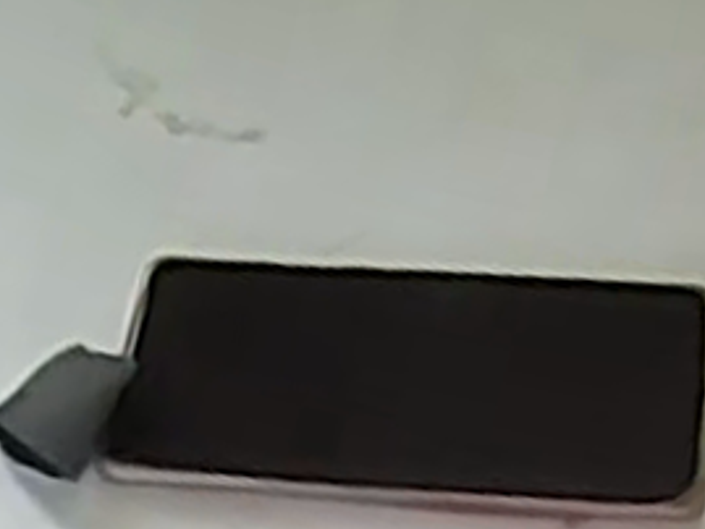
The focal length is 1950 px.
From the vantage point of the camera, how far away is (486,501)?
1.686ft

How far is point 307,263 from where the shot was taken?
0.572 m

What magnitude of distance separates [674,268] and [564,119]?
2.62 inches

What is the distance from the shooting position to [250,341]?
54.6 centimetres

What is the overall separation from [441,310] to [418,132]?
2.63 inches

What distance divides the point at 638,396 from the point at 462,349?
0.052 m

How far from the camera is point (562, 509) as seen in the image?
0.510 m

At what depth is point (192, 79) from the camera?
624 millimetres

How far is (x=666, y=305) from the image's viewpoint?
54.3 centimetres

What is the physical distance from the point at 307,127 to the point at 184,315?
0.086 meters

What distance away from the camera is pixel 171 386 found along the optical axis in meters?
0.528

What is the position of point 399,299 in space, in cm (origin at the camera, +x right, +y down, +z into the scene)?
(1.3, 1.0, 55.7)

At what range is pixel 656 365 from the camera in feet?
1.738

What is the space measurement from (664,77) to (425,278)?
0.112 meters

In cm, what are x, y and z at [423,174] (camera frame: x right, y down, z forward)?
(2.1, -2.7, 58.9)

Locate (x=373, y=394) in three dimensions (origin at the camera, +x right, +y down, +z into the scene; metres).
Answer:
(0.006, 0.035, 0.531)

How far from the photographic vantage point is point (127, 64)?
636 millimetres

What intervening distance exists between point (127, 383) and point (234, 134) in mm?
116
